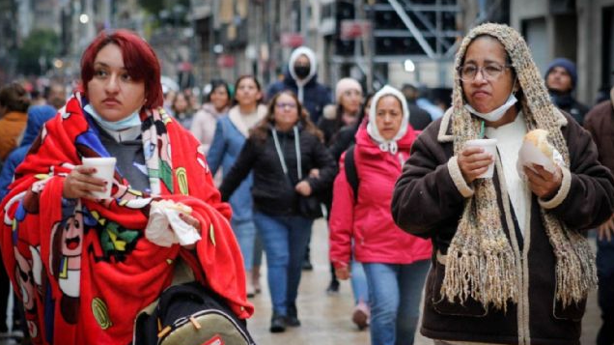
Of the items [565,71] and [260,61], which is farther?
[260,61]

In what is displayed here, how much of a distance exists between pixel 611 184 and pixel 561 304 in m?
0.51

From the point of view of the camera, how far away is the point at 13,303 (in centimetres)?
1161

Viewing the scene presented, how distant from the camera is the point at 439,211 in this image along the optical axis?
15.1ft

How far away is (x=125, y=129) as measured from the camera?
5.12 metres

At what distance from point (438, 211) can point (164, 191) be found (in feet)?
3.65

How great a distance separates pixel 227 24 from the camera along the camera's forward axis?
78.0 meters

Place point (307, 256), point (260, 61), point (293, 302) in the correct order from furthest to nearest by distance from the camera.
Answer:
point (260, 61) → point (307, 256) → point (293, 302)

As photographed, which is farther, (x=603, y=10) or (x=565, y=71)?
(x=603, y=10)

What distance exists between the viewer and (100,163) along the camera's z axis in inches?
182

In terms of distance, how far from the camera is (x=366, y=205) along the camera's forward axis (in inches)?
328

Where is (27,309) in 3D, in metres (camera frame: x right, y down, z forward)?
(-1.12, 0.55, 5.15)

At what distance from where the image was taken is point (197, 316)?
4.64m

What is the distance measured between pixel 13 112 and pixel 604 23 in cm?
1266

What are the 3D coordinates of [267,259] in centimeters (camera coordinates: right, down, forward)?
(-32, 72, 1058)

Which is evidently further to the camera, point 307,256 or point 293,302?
point 307,256

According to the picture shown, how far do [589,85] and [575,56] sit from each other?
184 centimetres

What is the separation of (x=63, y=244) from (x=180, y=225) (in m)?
0.48

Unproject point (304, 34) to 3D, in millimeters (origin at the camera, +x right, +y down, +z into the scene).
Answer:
(-83, -4739, 44110)

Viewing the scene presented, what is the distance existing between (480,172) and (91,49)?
5.47ft

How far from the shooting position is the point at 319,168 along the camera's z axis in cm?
1080

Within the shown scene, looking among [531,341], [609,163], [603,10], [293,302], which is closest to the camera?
[531,341]

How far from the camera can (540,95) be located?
4737mm
